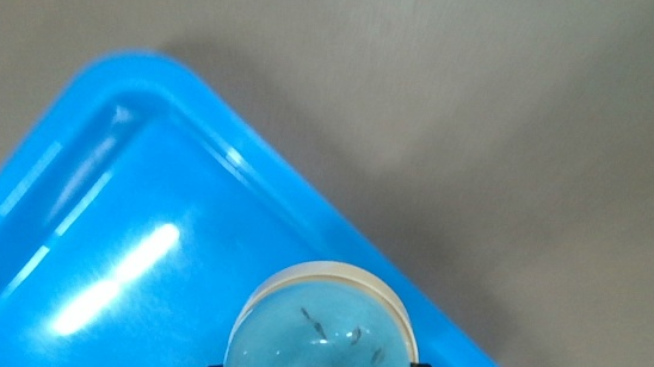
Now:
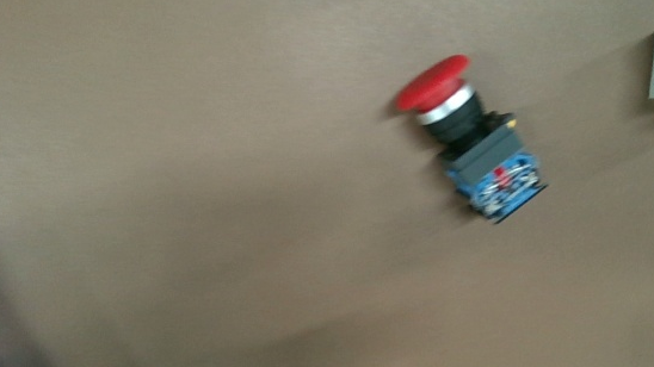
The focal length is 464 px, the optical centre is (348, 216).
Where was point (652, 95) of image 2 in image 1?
out of view
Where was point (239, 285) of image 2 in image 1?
[565, 2]
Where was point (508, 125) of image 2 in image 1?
out of view
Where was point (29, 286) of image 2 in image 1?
[332, 93]
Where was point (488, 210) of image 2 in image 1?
out of view
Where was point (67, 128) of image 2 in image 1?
out of view
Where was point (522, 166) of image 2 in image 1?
out of view
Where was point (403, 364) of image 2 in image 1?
out of view
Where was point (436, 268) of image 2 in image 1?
out of view
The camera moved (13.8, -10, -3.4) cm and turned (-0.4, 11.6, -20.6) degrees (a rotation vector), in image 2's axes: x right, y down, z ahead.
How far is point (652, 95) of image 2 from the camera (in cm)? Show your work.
In image 1: out of view, so can't triangulate
Estimated depth ≈ 24.4 cm
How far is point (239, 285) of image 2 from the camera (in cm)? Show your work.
In image 1: (565, 2)
Lens distortion: small
With the camera's turn undone = (565, 2) rotated by (0.4, -11.6, 20.6) degrees = (517, 83)
Shift in x = 517 - 239 = 278 px
Pixels from centre = 517 - 348 = 169 px
Depth = (focal length * move right - pixels from centre * move ahead) / shift = (464 * 13.8 - 169 * (-3.4)) / 278 = (6403.2 - (-574.6)) / 278 = 6977.8 / 278 = 25.1 cm
